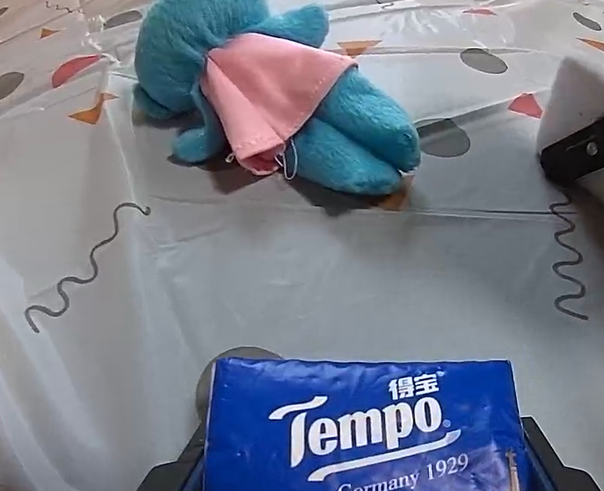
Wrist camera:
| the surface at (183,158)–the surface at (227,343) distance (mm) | 94 |
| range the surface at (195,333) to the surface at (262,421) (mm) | 56 |
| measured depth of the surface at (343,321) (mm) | 142 |
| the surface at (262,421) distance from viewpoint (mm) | 91 |
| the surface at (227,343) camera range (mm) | 137 |
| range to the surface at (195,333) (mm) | 140 |
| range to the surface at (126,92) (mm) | 235 |
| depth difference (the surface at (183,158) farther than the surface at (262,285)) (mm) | 44 |
